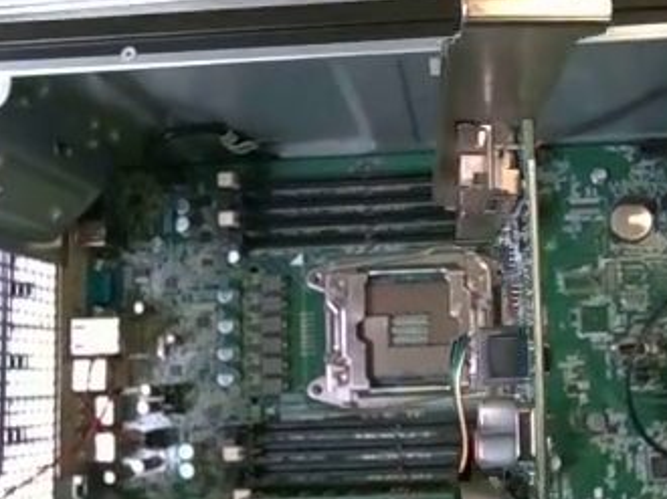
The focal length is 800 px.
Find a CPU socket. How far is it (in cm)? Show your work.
Position in the image: (399, 310)
Endpoints: (401, 257), (401, 403)
Size in pixels = 403 - 257 = 146 px
True size ≈ 7.3 cm
Depth = focal length · true size / size in pixels = 800 · 7.3 / 146 = 40.0 cm
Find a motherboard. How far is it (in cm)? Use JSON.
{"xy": [322, 354], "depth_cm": 40.1}
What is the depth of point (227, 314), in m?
0.406
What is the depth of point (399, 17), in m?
0.260
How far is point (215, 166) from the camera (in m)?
0.413
